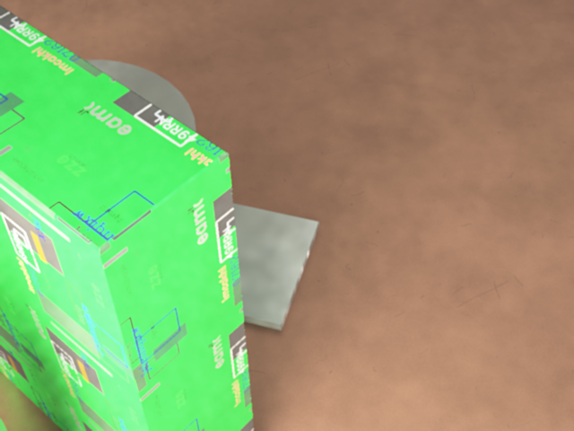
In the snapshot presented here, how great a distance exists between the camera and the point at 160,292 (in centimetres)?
31.4

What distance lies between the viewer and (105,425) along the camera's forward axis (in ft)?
1.350

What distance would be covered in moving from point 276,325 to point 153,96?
0.219 metres

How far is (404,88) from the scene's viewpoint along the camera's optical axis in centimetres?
67.9

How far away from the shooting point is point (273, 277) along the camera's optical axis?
554mm

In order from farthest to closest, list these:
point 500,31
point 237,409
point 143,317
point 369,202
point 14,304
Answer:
point 500,31 → point 369,202 → point 237,409 → point 14,304 → point 143,317

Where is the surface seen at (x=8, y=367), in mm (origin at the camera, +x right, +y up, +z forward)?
(-155, -85, 496)

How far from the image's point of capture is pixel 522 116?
25.85 inches

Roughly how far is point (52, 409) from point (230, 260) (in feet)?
0.630

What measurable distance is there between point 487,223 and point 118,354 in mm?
330

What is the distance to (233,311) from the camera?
1.200ft

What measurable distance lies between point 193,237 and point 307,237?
267 mm

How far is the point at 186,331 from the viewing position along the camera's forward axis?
34.3 centimetres

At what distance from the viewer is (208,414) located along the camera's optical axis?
1.308 feet

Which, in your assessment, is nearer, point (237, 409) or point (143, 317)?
point (143, 317)

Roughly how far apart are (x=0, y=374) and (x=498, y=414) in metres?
0.287

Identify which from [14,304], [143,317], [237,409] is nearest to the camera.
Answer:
[143,317]

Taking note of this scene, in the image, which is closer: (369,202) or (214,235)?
(214,235)

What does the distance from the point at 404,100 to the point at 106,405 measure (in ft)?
1.214

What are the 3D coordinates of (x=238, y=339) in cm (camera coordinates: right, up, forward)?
(-2.1, -5.4, 38.3)

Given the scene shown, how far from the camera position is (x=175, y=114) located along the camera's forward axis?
2.112ft

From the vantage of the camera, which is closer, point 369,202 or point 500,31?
point 369,202

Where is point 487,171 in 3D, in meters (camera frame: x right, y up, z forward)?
(0.140, 0.031, 0.620)
